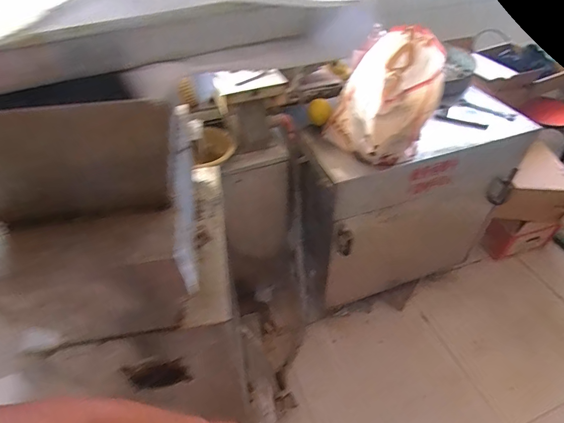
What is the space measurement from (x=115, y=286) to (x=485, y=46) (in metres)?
2.006

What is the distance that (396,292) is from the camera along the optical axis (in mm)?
1534

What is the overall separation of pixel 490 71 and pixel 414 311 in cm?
103.5

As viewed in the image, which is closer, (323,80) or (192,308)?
(192,308)

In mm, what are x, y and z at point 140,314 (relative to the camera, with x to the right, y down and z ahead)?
(-214, 156, 528)

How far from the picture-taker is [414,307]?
5.042 feet

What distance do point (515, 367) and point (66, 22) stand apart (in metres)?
1.733

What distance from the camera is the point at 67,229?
0.461 m

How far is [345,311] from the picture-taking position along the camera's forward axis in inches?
58.36

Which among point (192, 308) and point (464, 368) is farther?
point (464, 368)

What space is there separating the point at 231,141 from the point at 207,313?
0.552 m

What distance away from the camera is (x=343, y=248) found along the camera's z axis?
1.096 meters

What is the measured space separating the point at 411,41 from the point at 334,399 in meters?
1.197

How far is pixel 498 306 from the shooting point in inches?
62.17

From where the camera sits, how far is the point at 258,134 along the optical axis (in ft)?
3.320

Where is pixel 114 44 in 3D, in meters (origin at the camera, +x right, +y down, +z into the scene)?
(-0.141, -0.140, 0.294)

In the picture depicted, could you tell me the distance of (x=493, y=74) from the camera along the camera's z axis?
4.653 ft

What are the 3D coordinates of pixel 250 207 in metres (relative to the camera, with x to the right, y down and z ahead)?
(-0.107, -0.015, 1.207)

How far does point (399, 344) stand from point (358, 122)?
0.954 m

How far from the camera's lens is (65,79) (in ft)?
0.982

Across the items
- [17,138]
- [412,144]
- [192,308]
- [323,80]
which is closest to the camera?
[17,138]

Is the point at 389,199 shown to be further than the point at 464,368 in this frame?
No

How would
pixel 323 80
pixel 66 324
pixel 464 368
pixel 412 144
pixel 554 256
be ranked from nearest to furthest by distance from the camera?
1. pixel 66 324
2. pixel 412 144
3. pixel 323 80
4. pixel 464 368
5. pixel 554 256
